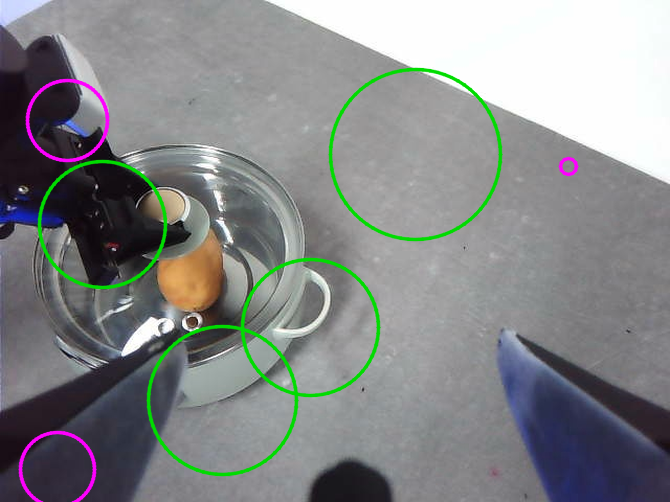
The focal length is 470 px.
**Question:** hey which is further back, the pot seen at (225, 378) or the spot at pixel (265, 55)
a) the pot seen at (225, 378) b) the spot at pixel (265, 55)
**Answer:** b) the spot at pixel (265, 55)

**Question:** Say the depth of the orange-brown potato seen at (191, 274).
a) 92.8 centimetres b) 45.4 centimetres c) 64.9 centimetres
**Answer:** b) 45.4 centimetres

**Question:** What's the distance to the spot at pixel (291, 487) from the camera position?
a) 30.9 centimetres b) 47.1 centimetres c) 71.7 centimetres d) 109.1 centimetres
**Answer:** b) 47.1 centimetres

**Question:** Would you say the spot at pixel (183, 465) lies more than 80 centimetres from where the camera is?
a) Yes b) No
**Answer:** b) No

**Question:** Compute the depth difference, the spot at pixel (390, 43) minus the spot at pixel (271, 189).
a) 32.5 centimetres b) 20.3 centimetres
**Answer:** a) 32.5 centimetres

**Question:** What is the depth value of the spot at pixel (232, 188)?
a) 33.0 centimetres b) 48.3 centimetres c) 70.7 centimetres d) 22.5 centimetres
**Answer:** b) 48.3 centimetres

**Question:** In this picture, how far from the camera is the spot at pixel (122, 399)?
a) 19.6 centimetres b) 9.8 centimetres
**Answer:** b) 9.8 centimetres

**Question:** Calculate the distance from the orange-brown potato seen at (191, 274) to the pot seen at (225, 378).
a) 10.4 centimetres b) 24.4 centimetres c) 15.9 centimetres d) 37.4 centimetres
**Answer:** a) 10.4 centimetres

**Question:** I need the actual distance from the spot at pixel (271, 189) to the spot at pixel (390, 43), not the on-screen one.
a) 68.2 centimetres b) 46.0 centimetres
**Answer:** b) 46.0 centimetres

